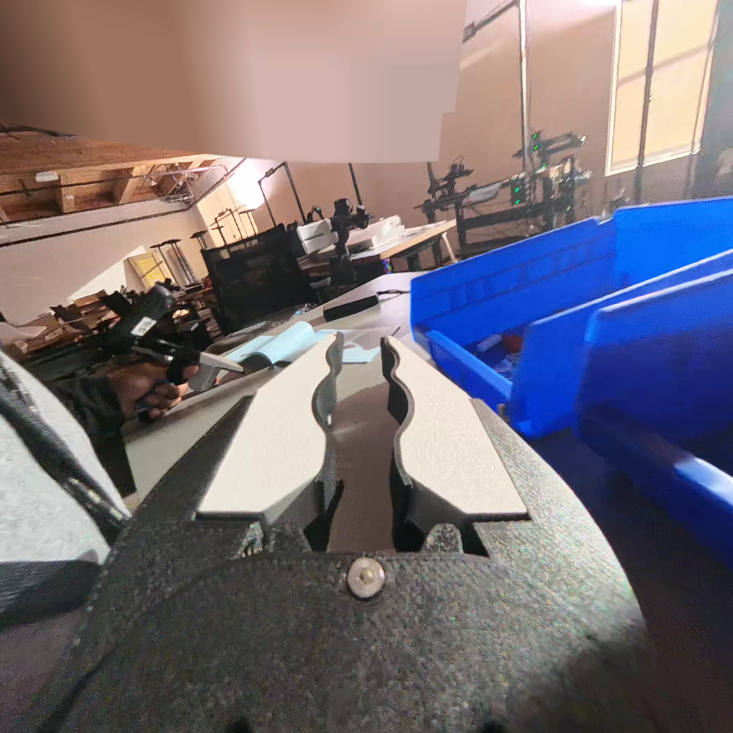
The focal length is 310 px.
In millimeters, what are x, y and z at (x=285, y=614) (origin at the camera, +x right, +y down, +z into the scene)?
(-12, 37, 46)

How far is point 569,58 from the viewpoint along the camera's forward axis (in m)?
2.714

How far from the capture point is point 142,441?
0.415 metres

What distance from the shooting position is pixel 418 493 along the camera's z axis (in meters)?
0.069

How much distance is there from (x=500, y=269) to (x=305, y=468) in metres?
0.381

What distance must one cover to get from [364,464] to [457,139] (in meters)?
4.175

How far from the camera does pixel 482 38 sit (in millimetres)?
2916

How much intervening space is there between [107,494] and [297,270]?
4.776 feet

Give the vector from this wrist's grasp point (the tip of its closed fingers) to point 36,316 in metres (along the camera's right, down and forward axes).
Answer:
(-5.301, -0.786, 4.788)

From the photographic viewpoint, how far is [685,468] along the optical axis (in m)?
0.131

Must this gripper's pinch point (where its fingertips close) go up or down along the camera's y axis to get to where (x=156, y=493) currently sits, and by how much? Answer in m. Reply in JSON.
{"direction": "down", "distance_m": 0.042}

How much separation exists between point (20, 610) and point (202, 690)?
20.1 cm

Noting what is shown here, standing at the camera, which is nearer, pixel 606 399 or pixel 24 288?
pixel 606 399

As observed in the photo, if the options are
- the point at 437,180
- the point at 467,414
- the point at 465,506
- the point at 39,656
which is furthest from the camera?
the point at 437,180

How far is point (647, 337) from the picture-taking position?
16.7 cm

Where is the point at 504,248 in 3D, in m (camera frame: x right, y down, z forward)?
(0.166, -0.142, 0.371)

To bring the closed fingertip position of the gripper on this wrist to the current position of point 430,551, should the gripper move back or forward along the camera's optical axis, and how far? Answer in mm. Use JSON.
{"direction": "back", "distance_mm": 95}

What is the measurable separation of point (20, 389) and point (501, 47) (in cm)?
426.0

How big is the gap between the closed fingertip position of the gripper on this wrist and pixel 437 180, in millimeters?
3631

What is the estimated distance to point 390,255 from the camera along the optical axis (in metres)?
1.548

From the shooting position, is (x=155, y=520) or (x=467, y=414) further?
(x=467, y=414)

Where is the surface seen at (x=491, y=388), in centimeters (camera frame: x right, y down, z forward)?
(9.1, 1.6, 22.3)

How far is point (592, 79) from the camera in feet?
8.862

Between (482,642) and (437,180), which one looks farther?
(437,180)

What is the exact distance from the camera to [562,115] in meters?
2.904

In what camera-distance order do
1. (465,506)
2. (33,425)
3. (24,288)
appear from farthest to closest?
(24,288) → (33,425) → (465,506)

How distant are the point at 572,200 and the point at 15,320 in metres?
7.533
